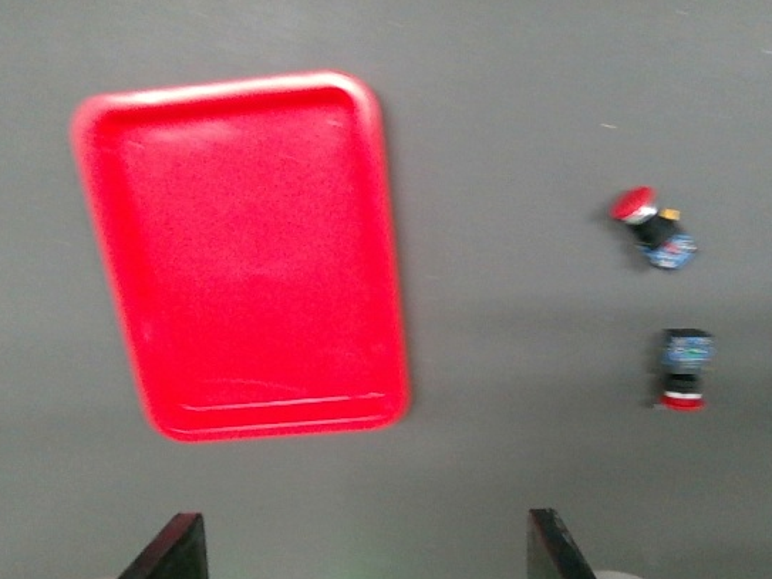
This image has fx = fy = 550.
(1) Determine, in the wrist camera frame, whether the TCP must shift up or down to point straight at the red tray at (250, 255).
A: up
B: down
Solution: A
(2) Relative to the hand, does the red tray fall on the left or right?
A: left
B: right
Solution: A
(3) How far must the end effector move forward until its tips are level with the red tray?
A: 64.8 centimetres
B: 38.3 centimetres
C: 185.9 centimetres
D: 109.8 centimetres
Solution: B
